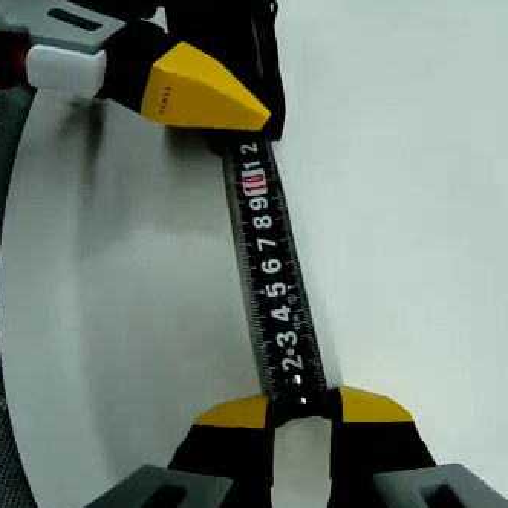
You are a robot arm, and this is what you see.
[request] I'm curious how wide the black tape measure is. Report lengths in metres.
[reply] 0.022
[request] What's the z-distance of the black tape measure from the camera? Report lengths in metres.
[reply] 0.114
